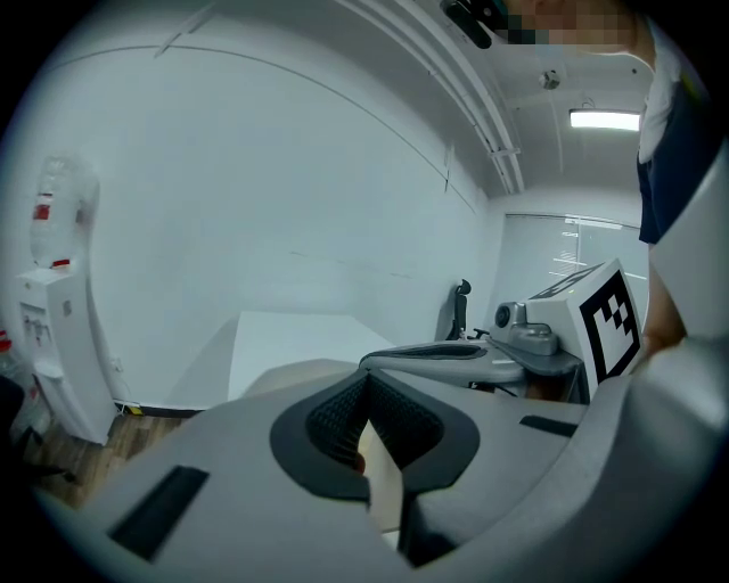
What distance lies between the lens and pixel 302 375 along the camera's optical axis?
0.303 metres

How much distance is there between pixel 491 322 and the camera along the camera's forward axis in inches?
114.06

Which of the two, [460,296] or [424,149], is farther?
[460,296]

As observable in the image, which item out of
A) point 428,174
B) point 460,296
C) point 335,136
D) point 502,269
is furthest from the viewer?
point 502,269

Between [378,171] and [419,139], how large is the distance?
796 millimetres

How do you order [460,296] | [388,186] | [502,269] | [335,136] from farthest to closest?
[502,269] > [460,296] > [388,186] > [335,136]

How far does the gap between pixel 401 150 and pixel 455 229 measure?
123.1 cm

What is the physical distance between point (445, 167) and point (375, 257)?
1584mm

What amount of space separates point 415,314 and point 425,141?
185.7cm

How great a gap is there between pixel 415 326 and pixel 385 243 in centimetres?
98.7

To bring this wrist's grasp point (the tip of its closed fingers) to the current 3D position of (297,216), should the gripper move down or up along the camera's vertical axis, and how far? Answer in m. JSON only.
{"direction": "up", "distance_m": 0.465}

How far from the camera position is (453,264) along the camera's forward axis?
2.151 meters

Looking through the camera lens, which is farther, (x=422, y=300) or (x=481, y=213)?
(x=481, y=213)

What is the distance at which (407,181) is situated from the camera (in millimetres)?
1347

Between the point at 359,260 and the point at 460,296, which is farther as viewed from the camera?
the point at 460,296

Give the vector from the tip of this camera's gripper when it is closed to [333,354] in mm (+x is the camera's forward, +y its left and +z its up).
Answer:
(456, 125, -168)

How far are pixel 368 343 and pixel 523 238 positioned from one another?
358.1cm

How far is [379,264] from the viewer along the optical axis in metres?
1.332

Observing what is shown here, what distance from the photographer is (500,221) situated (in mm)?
2739

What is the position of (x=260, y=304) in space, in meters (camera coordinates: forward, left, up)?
(0.838, 0.574, -0.076)

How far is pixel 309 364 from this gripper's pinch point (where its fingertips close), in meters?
0.264

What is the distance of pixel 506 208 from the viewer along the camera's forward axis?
2636mm

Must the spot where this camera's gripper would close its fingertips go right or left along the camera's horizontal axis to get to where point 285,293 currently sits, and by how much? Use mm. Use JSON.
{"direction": "left", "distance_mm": 469}

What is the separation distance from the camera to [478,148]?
229.2 cm

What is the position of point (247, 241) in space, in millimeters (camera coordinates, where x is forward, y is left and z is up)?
(747, 599, 244)

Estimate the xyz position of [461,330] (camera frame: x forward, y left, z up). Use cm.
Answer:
(225.5, -135.7, -58.0)

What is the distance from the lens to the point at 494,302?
288.4cm
